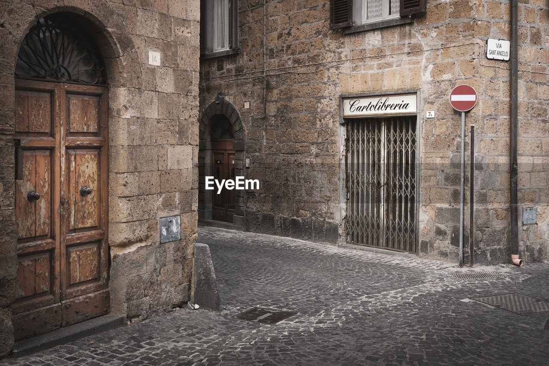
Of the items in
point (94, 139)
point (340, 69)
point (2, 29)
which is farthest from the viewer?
point (340, 69)

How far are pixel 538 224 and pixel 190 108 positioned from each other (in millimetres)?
6354

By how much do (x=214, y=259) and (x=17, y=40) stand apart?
5507mm

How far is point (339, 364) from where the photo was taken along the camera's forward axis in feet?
15.6

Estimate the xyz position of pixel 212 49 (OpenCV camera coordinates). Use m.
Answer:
(-1.51, -3.21, 13.91)

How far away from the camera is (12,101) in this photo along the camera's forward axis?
469 centimetres

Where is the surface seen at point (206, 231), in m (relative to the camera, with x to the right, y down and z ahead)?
(-1.56, 1.12, 13.16)

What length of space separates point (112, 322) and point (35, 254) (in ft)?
3.48

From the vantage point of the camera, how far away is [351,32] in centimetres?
1066

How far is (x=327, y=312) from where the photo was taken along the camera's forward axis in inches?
252

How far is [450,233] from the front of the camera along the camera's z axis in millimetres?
9312

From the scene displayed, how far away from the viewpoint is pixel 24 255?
507 centimetres

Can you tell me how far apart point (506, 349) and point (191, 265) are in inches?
134

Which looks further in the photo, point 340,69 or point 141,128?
point 340,69

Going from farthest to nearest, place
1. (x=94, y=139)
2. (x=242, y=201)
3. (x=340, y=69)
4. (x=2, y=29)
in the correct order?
(x=242, y=201)
(x=340, y=69)
(x=94, y=139)
(x=2, y=29)

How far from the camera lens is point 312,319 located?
20.1ft

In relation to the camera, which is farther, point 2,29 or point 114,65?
point 114,65

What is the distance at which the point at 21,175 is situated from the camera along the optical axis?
4848 mm

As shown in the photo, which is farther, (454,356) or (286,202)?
(286,202)

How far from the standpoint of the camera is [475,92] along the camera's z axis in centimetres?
889

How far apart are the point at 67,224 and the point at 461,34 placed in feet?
22.0

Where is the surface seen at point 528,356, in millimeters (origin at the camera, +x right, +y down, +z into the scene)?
(2191, 1497, 4973)

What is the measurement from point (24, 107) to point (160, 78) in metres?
1.55
